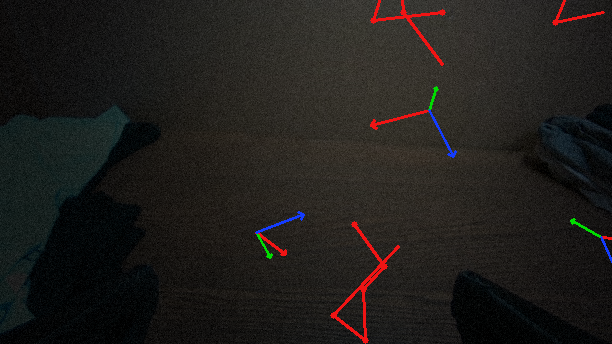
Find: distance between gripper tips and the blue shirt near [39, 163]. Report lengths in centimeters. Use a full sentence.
Distance from the claw tips to the blue shirt near [39, 163] is estimated at 44.6 cm.
